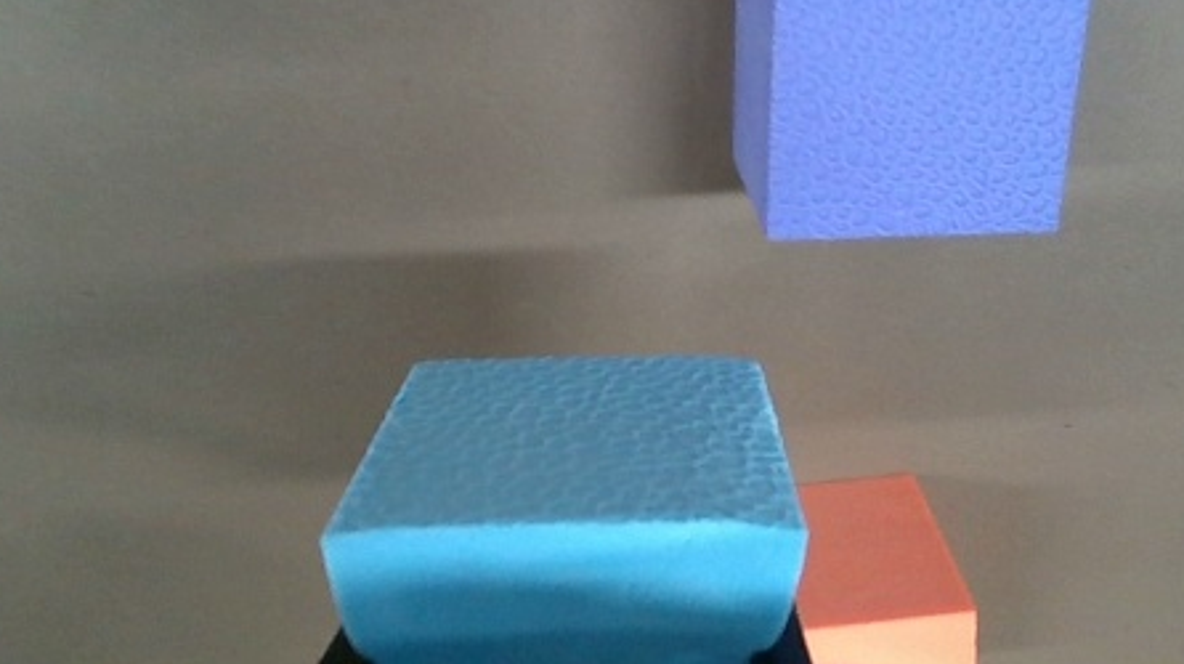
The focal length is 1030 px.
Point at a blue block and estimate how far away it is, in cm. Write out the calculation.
Location: (566, 535)
Edge pixels: (344, 622), (788, 615)
Apparent size = √((788 − 344)² + (622 − 615)²) = 444 px
Physical size ≈ 5.4 cm
Distance = focal length × physical size ÷ apparent size = 1030 × 5.4 ÷ 444 = 12.5 cm
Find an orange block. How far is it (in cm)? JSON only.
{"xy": [885, 598], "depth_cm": 26.1}
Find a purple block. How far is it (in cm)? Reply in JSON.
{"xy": [909, 43], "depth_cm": 19.3}
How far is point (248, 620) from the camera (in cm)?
31.6
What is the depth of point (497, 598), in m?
0.12
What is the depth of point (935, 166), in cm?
20.3
